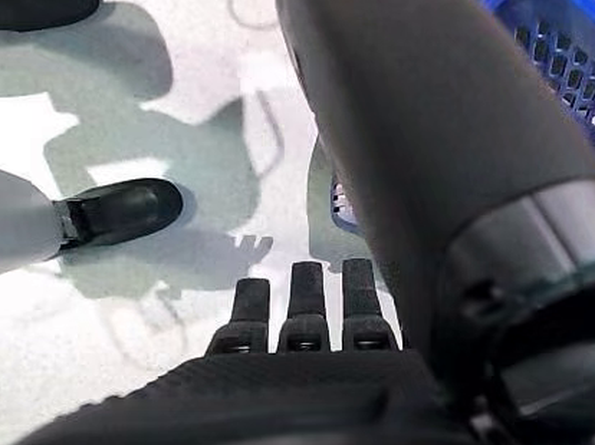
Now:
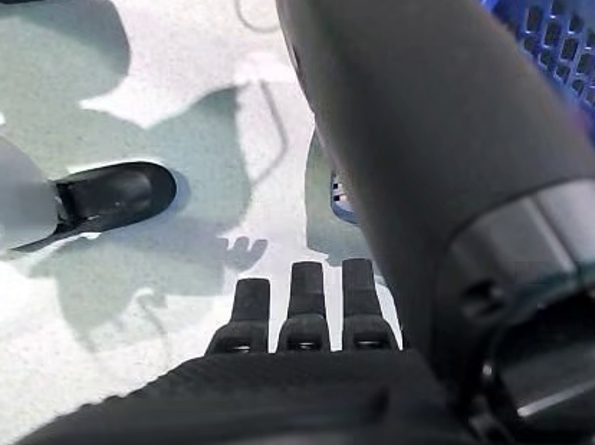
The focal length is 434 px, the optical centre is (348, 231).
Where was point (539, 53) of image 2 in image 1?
hidden
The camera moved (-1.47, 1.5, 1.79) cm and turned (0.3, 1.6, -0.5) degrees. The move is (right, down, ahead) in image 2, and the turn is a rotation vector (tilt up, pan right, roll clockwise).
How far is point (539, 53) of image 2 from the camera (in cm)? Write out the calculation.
Same point in image 1: hidden, so can't triangulate
Depth: about 42.9 cm
